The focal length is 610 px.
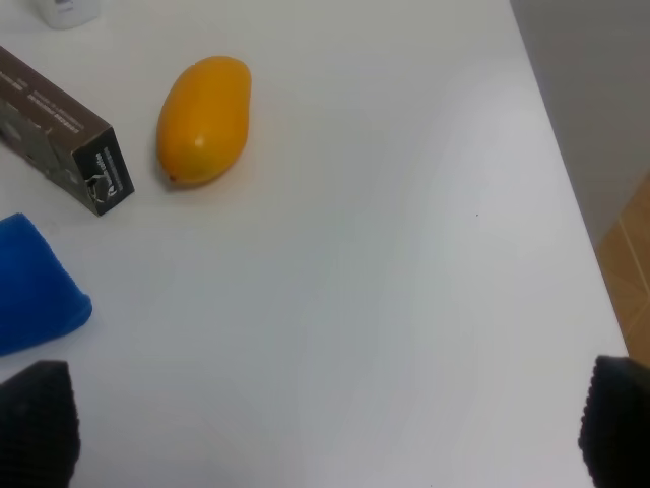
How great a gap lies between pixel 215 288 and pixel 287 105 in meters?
0.191

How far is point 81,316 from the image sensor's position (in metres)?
0.389

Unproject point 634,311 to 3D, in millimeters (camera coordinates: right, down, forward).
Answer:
(622, 127, 1236)

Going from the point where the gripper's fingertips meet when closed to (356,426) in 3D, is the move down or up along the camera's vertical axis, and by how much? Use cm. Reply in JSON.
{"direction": "down", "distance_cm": 7.6}

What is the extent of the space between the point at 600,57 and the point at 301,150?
492 millimetres

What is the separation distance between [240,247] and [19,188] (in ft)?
0.576

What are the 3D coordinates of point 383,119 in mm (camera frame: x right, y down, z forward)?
(51, -109, 521)

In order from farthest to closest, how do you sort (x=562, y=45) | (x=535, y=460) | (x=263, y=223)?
(x=562, y=45) > (x=263, y=223) > (x=535, y=460)

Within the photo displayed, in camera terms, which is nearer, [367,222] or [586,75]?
[367,222]

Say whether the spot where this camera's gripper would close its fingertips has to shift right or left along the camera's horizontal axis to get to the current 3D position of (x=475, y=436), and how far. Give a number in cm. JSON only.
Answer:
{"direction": "right", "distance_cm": 8.6}

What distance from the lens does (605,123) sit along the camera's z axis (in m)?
0.895

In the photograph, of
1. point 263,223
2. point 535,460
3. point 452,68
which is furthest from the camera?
point 452,68

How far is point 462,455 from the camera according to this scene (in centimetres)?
35.7

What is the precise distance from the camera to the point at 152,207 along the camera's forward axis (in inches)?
18.13

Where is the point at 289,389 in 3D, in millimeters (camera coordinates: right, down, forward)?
(-20, 88, 379)

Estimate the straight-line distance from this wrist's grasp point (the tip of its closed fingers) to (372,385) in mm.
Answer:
269

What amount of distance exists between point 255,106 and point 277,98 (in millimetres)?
22

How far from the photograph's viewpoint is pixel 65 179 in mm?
443

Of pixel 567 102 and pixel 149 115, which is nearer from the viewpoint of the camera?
pixel 149 115

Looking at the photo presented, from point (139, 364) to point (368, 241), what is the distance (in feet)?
0.582

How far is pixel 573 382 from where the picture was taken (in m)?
0.384

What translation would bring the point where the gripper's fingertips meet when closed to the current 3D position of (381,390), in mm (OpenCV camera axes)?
(32, 58, 260)

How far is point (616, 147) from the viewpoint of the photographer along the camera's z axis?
946 mm

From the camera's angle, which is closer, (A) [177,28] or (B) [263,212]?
(B) [263,212]

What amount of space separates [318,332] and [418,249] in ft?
0.325

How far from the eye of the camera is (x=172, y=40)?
0.578 metres

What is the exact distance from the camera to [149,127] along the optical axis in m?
0.510
